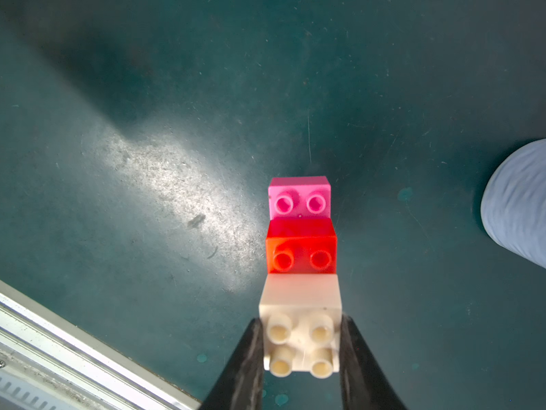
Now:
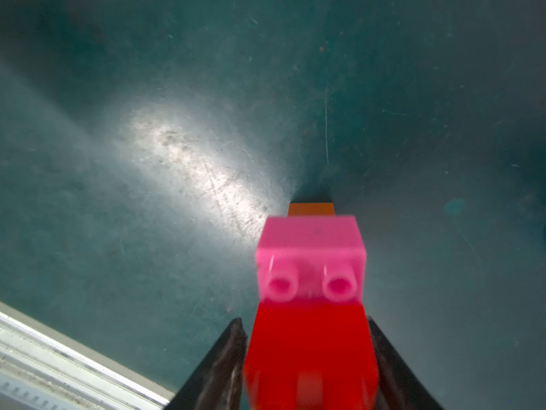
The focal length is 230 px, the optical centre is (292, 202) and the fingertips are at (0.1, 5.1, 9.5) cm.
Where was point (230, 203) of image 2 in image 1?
[236, 195]
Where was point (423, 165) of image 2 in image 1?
[379, 163]
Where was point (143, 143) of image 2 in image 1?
[172, 148]
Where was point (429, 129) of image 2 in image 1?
[381, 137]
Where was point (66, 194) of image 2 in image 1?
[102, 189]
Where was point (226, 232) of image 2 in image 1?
[231, 220]
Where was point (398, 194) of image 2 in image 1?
[363, 185]
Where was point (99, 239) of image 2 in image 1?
[124, 228]
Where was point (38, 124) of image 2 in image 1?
[90, 133]
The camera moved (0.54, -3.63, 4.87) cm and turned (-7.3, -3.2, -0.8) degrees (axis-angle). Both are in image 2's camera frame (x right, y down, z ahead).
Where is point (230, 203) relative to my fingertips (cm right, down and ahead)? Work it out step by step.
In image 1: (236, 195)
Lens distortion: small
Corrected for the turn = (236, 195) rotated by (7.3, 3.2, 0.8) degrees = (249, 165)
Disparity in y = 165 - 203 = -38 px
Pixels from centre = 165 - 202 = -37 px
Depth = (focal length * move down - pixels from centre * move ahead) / disparity = (230 * (-3.63) - (-37) * 4.87) / (-38) = (-834.9 - (-180.19)) / (-38) = -654.71 / (-38) = 17.2 cm
Right of the camera = (x - centre x) * depth / focal length = (230 - 292) * 17.2 / 230 = -4.6 cm
Down from the camera = (y - centre y) * depth / focal length = (203 - 202) * 17.2 / 230 = 0.1 cm
From the fingertips = (right, down, depth) - fingertips = (-4.6, 0.1, 17.2) - (0.1, 5.1, 9.5) = (-4.7, -5.0, 7.7) cm
Between the fingers? no
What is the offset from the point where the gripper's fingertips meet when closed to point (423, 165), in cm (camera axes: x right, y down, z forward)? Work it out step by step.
In image 1: (379, 163)
Lens distortion: small
Corrected for the turn = (379, 163) rotated by (7.3, 3.2, 0.8) degrees = (398, 132)
Disparity in y = 132 - 165 = -33 px
Pixels from centre = 132 - 202 = -70 px
Depth = (focal length * move down - pixels from centre * move ahead) / disparity = (230 * (-3.63) - (-70) * 4.87) / (-33) = (-834.9 - (-340.9)) / (-33) = -494 / (-33) = 15.0 cm
Right of the camera ≈ 8.6 cm
Down from the camera ≈ -2.2 cm
From the fingertips = (right, down, depth) - fingertips = (8.6, -2.2, 15.0) - (0.1, 5.1, 9.5) = (8.5, -7.3, 5.5) cm
Between the fingers? no
